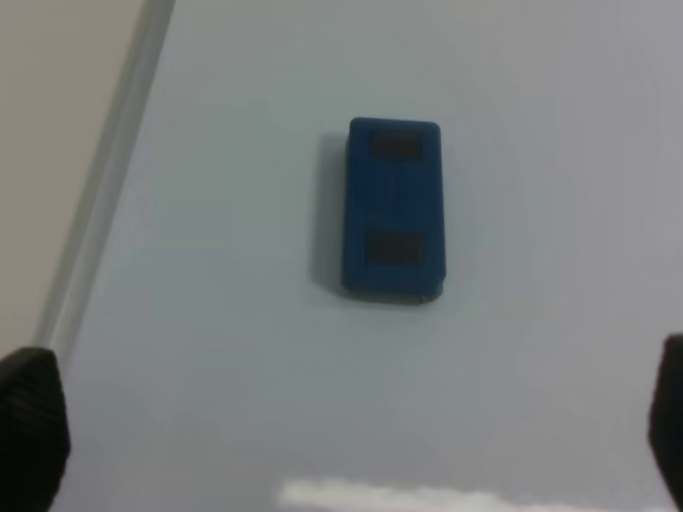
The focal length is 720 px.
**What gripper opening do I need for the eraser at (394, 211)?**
To grasp the eraser at (394, 211), the gripper must open about 5.2 centimetres.

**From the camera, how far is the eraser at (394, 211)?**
The eraser at (394, 211) sits 38.0 centimetres from the camera.

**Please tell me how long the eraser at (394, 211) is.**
In real life, the eraser at (394, 211) is about 10.4 centimetres long.

